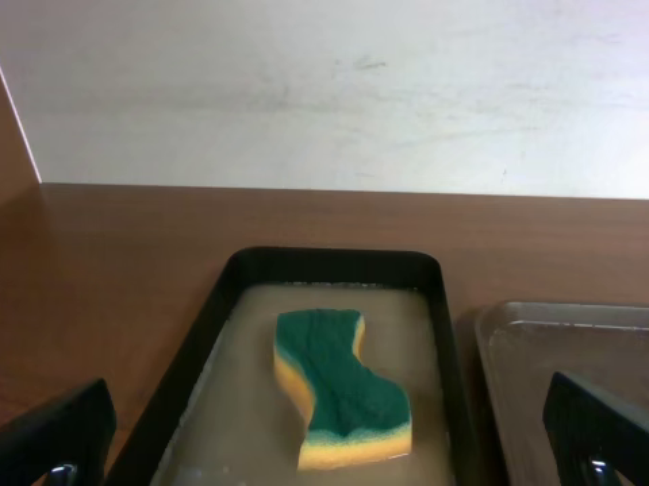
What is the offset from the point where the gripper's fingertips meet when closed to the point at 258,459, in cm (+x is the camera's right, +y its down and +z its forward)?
(-4.0, 9.7, 16.9)

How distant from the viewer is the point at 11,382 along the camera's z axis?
0.329 m

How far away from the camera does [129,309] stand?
0.405 m

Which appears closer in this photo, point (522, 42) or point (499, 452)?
point (499, 452)

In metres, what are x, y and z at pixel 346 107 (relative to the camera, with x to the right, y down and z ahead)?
(0.029, -0.178, 0.574)

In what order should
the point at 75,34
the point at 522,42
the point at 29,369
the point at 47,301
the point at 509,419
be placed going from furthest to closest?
the point at 75,34, the point at 522,42, the point at 47,301, the point at 29,369, the point at 509,419

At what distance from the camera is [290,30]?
53.7 cm

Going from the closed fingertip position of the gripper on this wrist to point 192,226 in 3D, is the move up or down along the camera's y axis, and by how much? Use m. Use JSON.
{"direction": "up", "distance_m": 0.055}

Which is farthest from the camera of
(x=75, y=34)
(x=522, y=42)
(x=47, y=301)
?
(x=75, y=34)

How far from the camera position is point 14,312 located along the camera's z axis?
0.406m

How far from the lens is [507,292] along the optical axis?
0.412 m

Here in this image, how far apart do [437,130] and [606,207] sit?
24.4 centimetres

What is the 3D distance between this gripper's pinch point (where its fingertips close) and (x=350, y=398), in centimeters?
18.7

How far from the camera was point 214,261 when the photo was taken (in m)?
0.475

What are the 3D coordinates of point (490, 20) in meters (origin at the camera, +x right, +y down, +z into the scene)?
(0.191, -0.257, 0.501)

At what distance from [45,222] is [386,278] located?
45.3 cm

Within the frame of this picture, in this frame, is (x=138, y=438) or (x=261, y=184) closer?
(x=138, y=438)

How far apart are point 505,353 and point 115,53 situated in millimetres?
589

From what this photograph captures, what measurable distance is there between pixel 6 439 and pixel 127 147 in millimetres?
649

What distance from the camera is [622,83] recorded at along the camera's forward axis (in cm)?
51.3

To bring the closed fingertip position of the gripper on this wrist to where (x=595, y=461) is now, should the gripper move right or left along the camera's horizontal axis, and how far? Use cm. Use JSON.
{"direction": "right", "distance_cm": 5.1}

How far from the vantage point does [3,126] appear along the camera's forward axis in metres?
0.631

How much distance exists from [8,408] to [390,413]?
0.266 meters

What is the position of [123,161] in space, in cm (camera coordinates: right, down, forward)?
(-30.0, -12.2, 65.9)

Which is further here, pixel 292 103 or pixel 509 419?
pixel 292 103

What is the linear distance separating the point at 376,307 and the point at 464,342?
0.262 feet

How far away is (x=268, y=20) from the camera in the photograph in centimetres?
53.6
